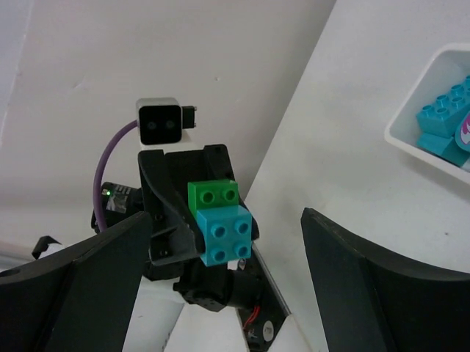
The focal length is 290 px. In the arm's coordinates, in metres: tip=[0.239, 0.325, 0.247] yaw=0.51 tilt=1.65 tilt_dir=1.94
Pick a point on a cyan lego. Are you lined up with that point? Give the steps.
Cyan lego: at (226, 233)
Going straight down, the gripper lands: right of the image
Gap right in the image ≈ -0.028 m
Gap up in the image ≈ 0.013 m
Image right, in the arm's axes = (cos(yaw), sin(yaw)) = (cos(0.51), sin(0.51)) = (0.873, 0.488)
Image up, in the arm's axes = (-sin(yaw), cos(yaw)) = (-0.488, 0.873)
Move = gap right × image right + gap up × image up = -0.028 × (0.873, 0.488) + 0.013 × (-0.488, 0.873) = (-0.031, -0.002) m
Goal = tip + move = (0.239, 0.325) + (-0.031, -0.002) = (0.208, 0.323) m
Distance to move = √((-0.031)² + (-0.002)²) = 0.031 m
Lined up (within 0.02 m)? 0.031 ≥ 0.02, so no
